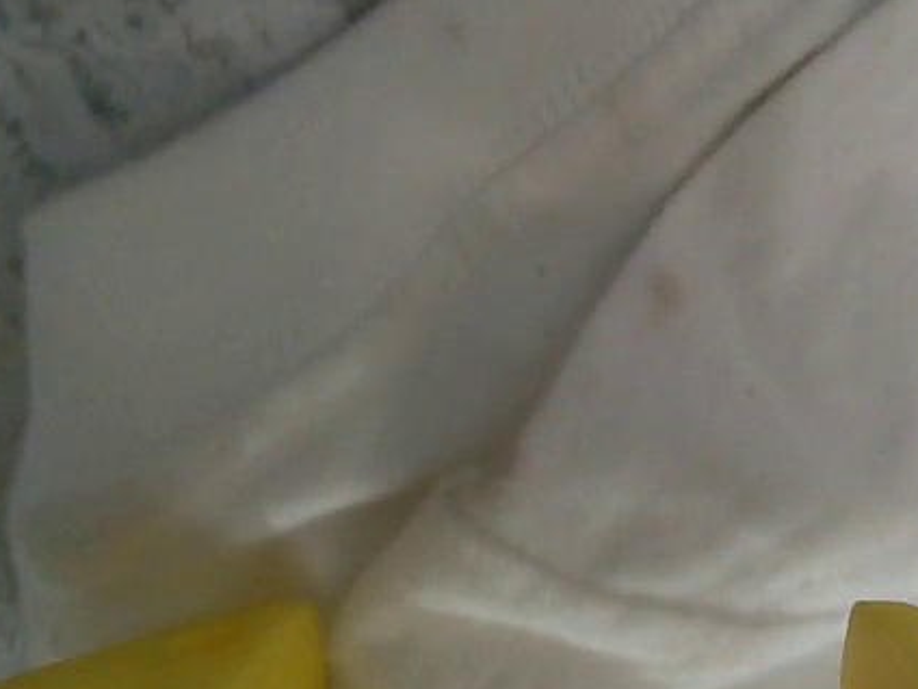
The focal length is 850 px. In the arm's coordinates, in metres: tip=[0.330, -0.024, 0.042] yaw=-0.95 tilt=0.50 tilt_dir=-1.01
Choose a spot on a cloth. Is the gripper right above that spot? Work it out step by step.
Cloth: pixel (592, 339)
Going straight down, the gripper lands at: (531, 575)
Error right in the image ≈ 0.015 m
Error up in the image ≈ 0.023 m
Image right, in the arm's axes = (cos(yaw), sin(yaw)) = (cos(-0.95), sin(-0.95)) = (0.582, -0.813)
Image up, in the arm's axes = (-sin(yaw), cos(yaw)) = (0.813, 0.582)
Move = error right × image right + error up × image up = 0.015 × (0.582, -0.813) + 0.023 × (0.813, 0.582) = (0.027, 0.001) m
New position = tip + move = (0.330, -0.024) + (0.027, 0.001) = (0.357, -0.023) m
Length of the move = √(0.027² + 0.001²) = 0.027 m
Lined up (within 0.02 m)? 0.027 ≥ 0.02, so no
